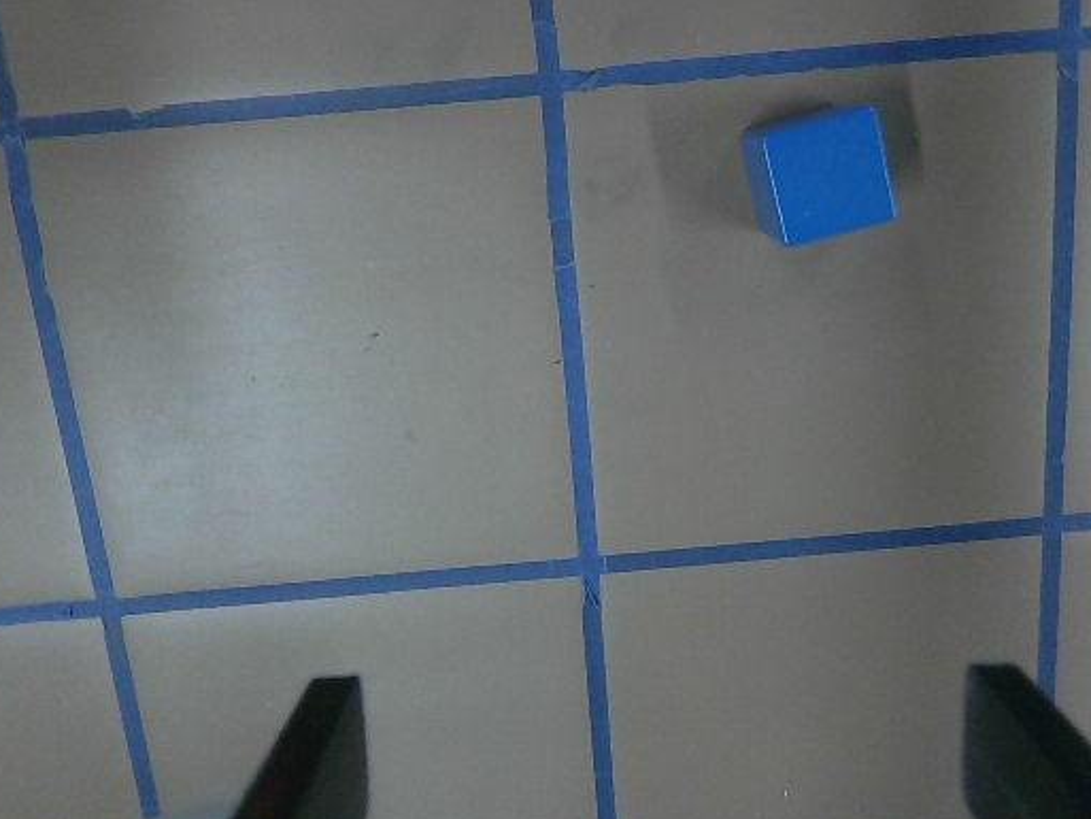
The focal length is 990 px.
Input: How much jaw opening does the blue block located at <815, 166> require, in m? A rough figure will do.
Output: Best guess: 0.06 meters.
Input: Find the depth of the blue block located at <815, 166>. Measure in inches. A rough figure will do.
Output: 16 inches from the camera.
